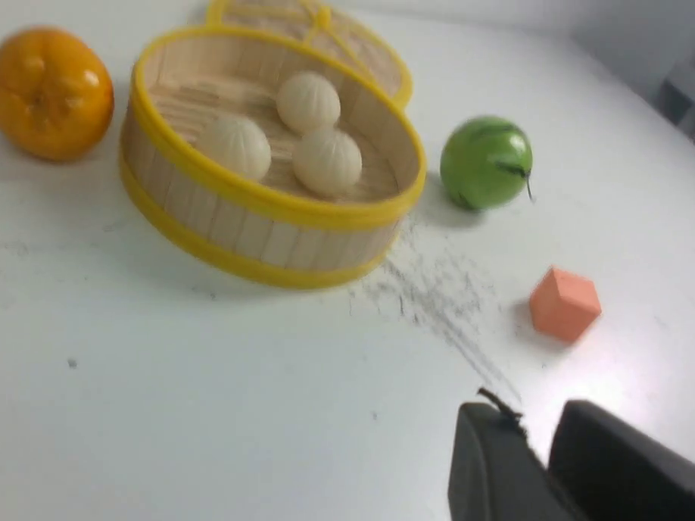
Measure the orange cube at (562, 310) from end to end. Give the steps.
Physical size ≈ 5.1 cm
Edges: (553, 336), (577, 274)
Apparent size = sqrt((577 - 553)^2 + (336 - 274)^2) = 66 px
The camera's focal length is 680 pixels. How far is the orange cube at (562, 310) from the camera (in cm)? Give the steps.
Distance from the camera = focal length * physical size / apparent size = 680 * 5.1 / 66 = 52.5 cm
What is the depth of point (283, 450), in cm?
37.5
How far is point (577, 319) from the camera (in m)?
0.510
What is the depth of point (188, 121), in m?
0.514
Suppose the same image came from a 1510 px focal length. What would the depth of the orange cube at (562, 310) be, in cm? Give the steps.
Distance from the camera = focal length * physical size / apparent size = 1510 * 5.1 / 66 = 116.7 cm
